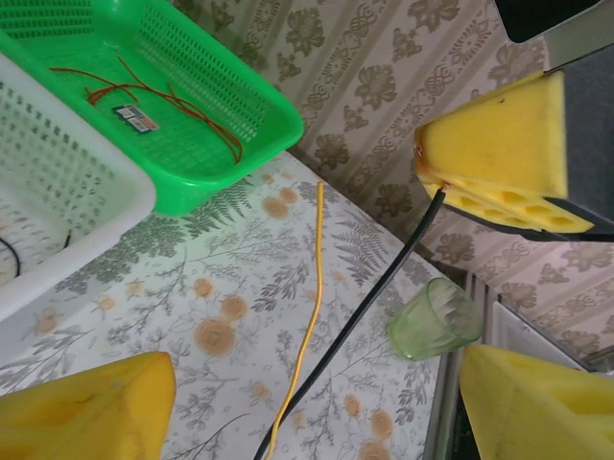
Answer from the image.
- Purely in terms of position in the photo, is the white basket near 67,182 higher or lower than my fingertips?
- The white basket near 67,182 is higher in the photo.
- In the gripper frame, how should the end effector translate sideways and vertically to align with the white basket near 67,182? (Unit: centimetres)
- The gripper should go 22.1 centimetres to the left and 3.5 centimetres down.
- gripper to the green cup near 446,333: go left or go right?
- Right, judging by the image.
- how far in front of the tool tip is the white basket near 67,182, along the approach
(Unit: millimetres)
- 249 millimetres.
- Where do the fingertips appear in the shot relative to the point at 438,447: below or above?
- The fingertips appear above the point at 438,447 in the shot.
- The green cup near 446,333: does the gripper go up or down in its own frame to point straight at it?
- For pointing at the green cup near 446,333, the required vertical shift in the end effector's frame is down.
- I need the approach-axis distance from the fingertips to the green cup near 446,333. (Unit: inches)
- It's 9.7 inches.
